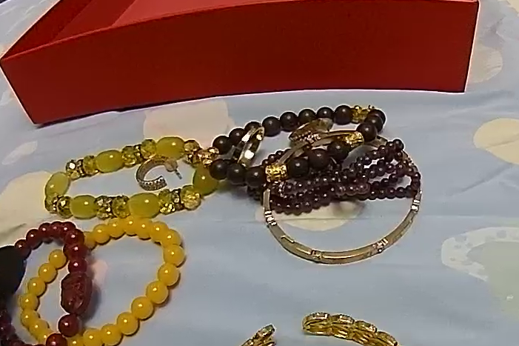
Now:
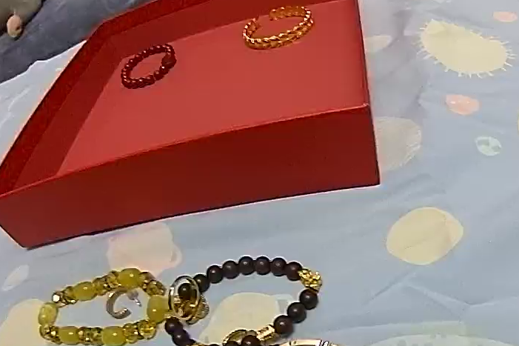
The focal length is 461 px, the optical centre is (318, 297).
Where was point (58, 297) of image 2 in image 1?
[74, 166]
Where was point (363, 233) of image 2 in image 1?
[449, 130]
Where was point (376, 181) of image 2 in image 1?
[460, 87]
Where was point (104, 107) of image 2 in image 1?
[141, 7]
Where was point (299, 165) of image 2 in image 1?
[387, 52]
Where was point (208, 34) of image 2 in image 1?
out of view
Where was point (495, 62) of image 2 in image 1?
out of view
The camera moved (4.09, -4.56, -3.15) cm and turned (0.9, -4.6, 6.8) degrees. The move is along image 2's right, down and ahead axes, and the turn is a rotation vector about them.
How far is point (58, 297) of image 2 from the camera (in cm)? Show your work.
Match in image 1: (74, 166)
Lens distortion: too large to triangulate
Estimated depth: about 23.2 cm
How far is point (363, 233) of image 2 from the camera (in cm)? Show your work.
Match in image 1: (449, 130)
Lens distortion: too large to triangulate
Estimated depth: about 20.9 cm
